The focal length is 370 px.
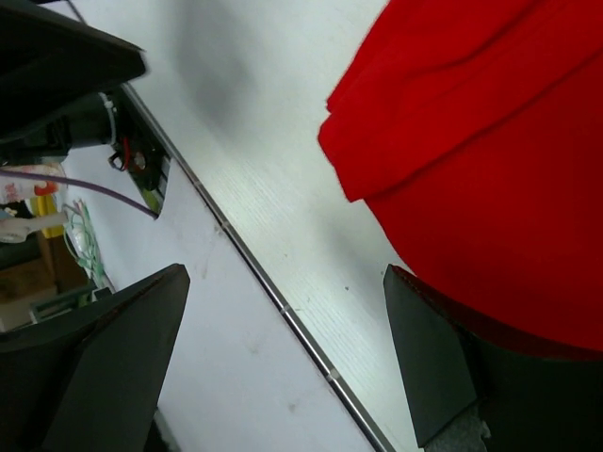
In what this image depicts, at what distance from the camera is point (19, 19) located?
14.3 centimetres

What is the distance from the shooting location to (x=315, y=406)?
318 mm

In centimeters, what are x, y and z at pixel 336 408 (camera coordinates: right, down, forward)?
(2.8, 14.2, 29.4)

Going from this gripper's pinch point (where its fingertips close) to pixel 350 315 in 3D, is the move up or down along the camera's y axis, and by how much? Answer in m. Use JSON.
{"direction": "down", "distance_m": 0.042}

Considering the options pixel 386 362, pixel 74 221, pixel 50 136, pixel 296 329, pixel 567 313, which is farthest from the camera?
pixel 74 221

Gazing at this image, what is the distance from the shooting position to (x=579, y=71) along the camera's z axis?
0.415 feet

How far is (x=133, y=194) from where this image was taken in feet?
1.623

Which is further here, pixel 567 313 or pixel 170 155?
pixel 170 155

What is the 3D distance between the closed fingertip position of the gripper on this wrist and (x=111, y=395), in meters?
0.076

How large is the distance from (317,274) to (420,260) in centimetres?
9.3

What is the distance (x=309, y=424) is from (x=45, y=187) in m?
0.704

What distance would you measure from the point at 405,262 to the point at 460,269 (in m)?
0.030

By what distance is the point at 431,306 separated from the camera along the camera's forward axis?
0.099 m

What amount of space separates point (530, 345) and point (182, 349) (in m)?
0.544

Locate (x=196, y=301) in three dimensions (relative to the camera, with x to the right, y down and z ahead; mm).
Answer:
(-126, 84, 441)

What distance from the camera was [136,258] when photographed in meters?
0.571

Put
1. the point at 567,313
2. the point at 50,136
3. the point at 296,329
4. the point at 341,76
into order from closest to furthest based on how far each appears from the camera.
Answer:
the point at 567,313 → the point at 341,76 → the point at 296,329 → the point at 50,136

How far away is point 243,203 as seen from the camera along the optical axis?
311 mm

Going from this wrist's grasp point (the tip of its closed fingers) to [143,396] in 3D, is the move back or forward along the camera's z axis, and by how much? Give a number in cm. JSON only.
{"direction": "back", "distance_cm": 4.2}

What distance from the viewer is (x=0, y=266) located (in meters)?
4.087

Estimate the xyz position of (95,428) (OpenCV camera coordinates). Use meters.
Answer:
(-0.047, 0.045, 0.083)

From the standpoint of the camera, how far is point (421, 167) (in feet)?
0.559

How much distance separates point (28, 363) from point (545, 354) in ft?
0.286

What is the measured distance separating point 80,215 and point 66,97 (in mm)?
656

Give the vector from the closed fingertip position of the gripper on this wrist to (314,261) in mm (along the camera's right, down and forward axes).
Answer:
(15, 5, 118)

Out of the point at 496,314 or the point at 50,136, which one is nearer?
the point at 496,314
